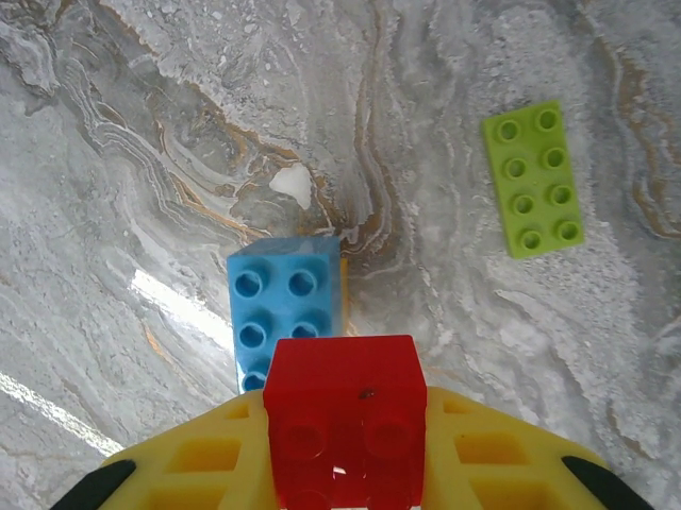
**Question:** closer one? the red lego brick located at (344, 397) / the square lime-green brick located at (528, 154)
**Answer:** the red lego brick

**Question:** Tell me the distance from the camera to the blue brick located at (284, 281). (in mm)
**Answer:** about 131 mm

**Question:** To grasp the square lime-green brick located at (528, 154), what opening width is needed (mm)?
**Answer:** about 32 mm

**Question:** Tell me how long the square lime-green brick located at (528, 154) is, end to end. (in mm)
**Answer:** about 62 mm

